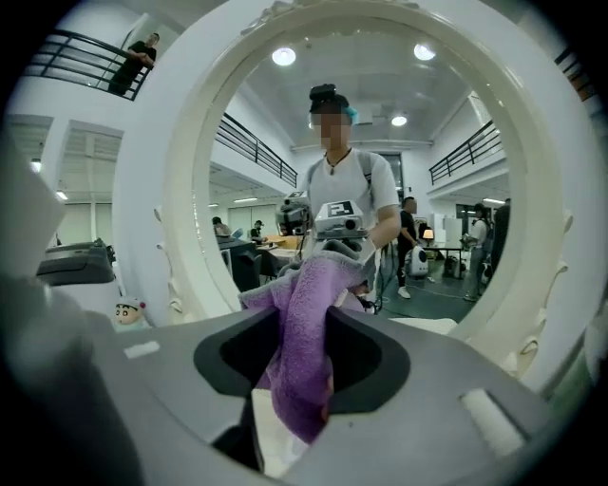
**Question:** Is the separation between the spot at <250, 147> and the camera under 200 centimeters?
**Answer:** No.

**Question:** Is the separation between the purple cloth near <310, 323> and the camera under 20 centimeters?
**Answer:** Yes.

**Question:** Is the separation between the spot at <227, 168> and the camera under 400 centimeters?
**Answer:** Yes.

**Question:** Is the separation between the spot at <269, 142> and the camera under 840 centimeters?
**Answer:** Yes.

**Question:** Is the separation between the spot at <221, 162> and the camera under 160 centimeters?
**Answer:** No.

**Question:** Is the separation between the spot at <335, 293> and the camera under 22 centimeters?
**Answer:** Yes.

